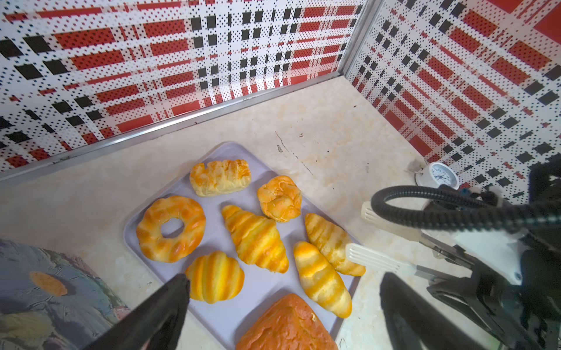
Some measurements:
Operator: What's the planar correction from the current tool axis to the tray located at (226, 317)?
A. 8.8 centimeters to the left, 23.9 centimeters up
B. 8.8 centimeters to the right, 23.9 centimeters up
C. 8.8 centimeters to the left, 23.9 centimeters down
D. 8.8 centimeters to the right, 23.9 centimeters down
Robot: C
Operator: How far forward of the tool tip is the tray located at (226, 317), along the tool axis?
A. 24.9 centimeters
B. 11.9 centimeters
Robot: B
